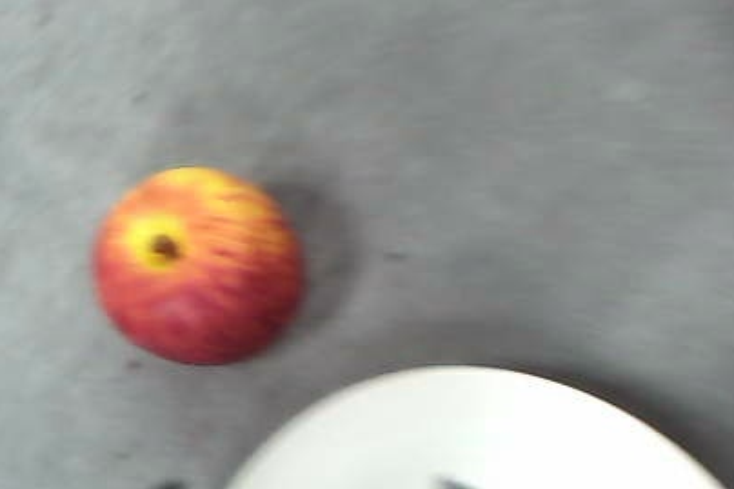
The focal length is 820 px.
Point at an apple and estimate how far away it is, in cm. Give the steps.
Location: (195, 253)
Edges: (93, 265), (302, 265)
Span in the image = 302 - 93 = 209 px
Physical span ≈ 7.4 cm
Distance = focal length * physical span / span in the image = 820 * 7.4 / 209 = 29.0 cm
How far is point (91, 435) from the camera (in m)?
0.347
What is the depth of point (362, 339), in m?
0.317
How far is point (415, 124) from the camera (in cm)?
32.4
